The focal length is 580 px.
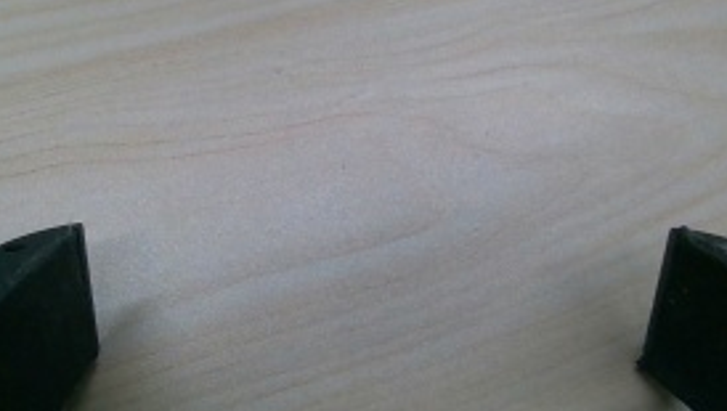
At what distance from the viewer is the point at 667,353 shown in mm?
86

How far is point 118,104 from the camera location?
4.60 inches

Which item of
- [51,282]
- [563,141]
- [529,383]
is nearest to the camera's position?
[51,282]

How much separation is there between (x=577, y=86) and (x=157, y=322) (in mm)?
97

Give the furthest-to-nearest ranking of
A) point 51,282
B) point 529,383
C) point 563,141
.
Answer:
point 563,141 → point 529,383 → point 51,282

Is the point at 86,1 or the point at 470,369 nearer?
the point at 470,369

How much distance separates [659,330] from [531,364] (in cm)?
2.0

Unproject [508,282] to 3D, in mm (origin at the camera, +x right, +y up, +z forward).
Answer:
(25, -14, 104)

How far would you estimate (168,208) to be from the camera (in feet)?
0.349

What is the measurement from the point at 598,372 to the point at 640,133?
51mm

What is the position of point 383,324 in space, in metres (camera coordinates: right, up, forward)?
(0.003, -0.021, 0.099)

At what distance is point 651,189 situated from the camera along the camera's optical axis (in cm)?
11.5

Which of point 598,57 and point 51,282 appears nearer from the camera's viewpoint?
point 51,282

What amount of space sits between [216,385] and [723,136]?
0.110 metres

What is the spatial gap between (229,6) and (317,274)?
0.069 m

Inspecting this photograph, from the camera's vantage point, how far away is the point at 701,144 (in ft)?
0.396

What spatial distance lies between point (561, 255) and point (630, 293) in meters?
0.013

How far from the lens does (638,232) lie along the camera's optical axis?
11.1cm

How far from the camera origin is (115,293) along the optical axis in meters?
0.098

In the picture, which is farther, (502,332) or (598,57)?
(598,57)

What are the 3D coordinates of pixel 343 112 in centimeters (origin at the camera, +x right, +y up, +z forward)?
(-0.4, 1.9, 11.9)

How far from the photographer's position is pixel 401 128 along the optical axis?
0.118 metres

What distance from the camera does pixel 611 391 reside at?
0.096 meters
